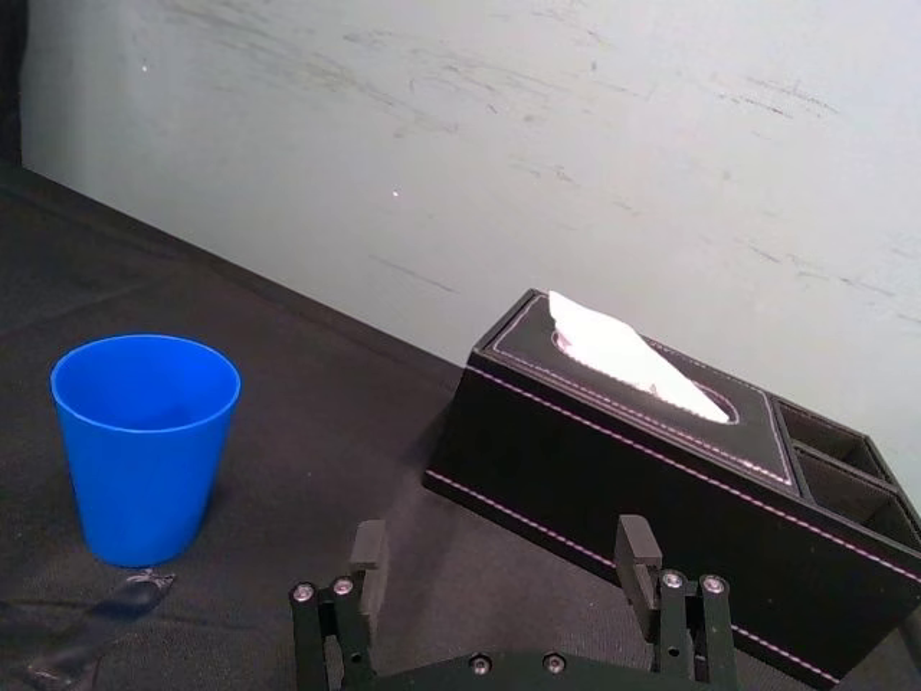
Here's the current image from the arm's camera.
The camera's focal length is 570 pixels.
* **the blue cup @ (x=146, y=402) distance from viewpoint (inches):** 10
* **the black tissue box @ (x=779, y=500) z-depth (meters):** 0.26
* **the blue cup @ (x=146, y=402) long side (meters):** 0.09
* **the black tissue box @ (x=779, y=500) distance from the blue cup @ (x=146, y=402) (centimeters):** 29
